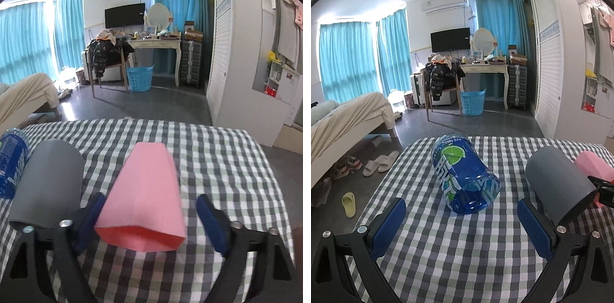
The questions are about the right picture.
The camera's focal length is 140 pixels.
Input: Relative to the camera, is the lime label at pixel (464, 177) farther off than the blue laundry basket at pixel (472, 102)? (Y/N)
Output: N
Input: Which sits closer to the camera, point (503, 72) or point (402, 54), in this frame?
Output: point (503, 72)
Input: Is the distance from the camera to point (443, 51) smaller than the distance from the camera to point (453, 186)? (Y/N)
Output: N
